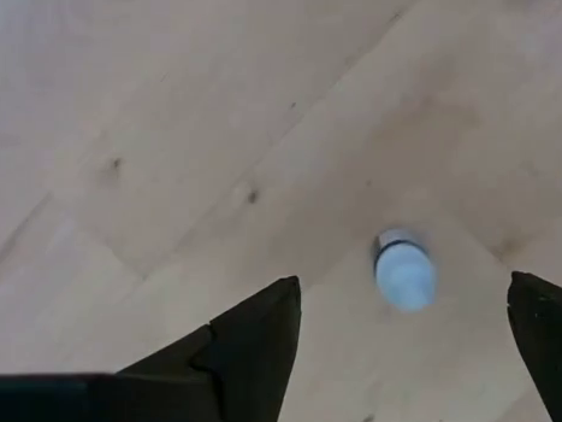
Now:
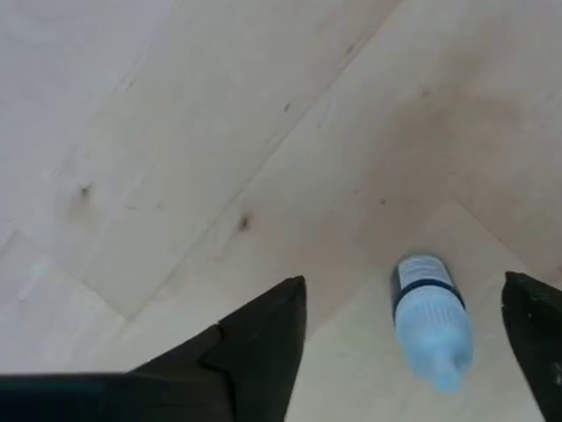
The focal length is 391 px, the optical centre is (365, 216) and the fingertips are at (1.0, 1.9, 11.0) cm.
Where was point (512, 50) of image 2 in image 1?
[472, 71]
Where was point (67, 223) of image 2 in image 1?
[95, 191]
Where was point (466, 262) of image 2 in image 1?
[432, 235]
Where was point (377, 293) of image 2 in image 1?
[360, 259]
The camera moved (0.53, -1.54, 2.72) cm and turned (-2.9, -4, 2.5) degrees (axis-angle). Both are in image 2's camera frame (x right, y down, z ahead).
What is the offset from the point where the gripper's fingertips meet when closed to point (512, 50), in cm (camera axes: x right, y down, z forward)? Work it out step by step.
Same point in image 1: (472, 71)
Lens distortion: small
Corrected for the turn = (472, 71) rotated by (2.9, 4, -2.5) degrees = (497, 39)
Disparity in x = 497 - 512 = -15 px
Pixels from centre = 497 - 365 = 132 px
Depth = (focal length * move right - pixels from centre * move ahead) / disparity = (391 * 0.53 - 132 * 2.72) / (-15) = (207.23 - 359.04) / (-15) = -151.81 / (-15) = 10.1 cm
Right of the camera = (x - centre x) * depth / focal length = (512 - 365) * 10.1 / 391 = 3.8 cm
Down from the camera = (y - centre y) * depth / focal length = (50 - 216) * 10.1 / 391 = -4.3 cm
From the fingertips = (right, down, depth) - fingertips = (3.8, -4.3, 10.1) - (1.0, 1.9, 11.0) = (2.8, -6.2, -0.9) cm
Would the fingertips close on that exact spot? no
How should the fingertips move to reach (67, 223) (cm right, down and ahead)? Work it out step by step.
Same point in image 1: (95, 191)
Lens distortion: small
Corrected for the turn = (95, 191) rotated by (2.9, 4, -2.5) degrees = (131, 183)
Disparity in x = 131 - 67 = 64 px
Pixels from centre = 131 - 365 = -234 px
Depth = (focal length * move right - pixels from centre * move ahead) / disparity = (391 * 0.53 - (-234) * 2.72) / 64 = (207.23 - (-636.48)) / 64 = 843.71 / 64 = 13.2 cm
Right of the camera ≈ -10.2 cm
Down from the camera ≈ 0.3 cm
From the fingertips = (right, down, depth) - fingertips = (-10.2, 0.3, 13.2) - (1.0, 1.9, 11.0) = (-11.2, -1.6, 2.2) cm
Would the fingertips close on that exact spot? no
